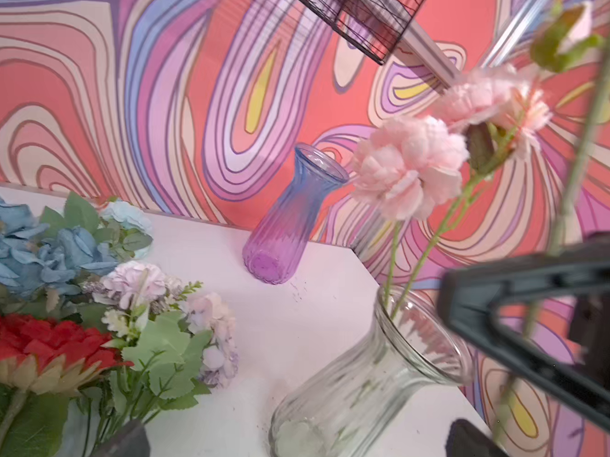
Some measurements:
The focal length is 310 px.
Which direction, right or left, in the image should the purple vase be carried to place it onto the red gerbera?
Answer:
left
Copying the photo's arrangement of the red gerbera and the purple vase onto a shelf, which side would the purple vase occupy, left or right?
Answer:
right
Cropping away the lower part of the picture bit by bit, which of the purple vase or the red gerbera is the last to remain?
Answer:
the purple vase
